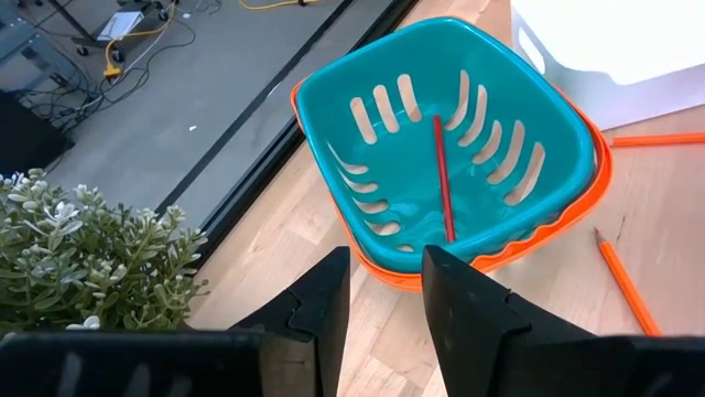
A speaker who always confuses left and right asks for 'the left one' of the orange pencil @ 637,304 and the red pencil @ 436,117 in this picture. Which do they actually want, the red pencil @ 436,117 or the orange pencil @ 637,304? -> the orange pencil
Going to the red pencil @ 436,117 and then back again, does the gripper move rightward first, in the camera's view? -> yes
Assuming they are the same real size, which would fill more of this camera's frame, the orange pencil @ 637,304 or the red pencil @ 436,117? -> the orange pencil
Making a collage where they overlap and the real depth order is kept, which of the orange pencil @ 637,304 or the red pencil @ 436,117 goes in front? -> the orange pencil
With y measured upward from the image's bottom edge, is the y of the orange pencil @ 637,304 less than the y of the red pencil @ 436,117? -> yes
